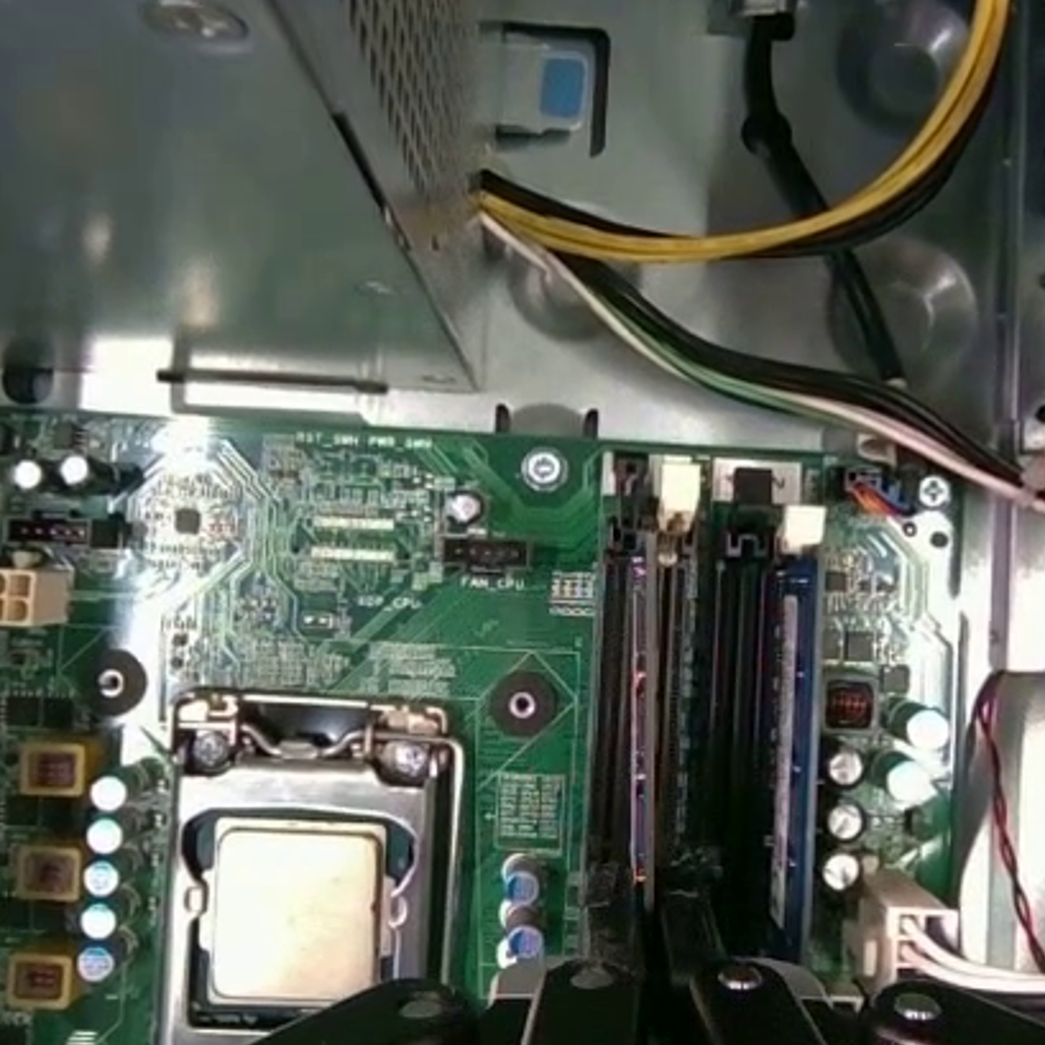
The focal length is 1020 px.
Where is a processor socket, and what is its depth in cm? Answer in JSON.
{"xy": [297, 895], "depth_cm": 17.8}
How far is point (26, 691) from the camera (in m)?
0.184
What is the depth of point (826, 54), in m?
0.205
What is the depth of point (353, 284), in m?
0.122
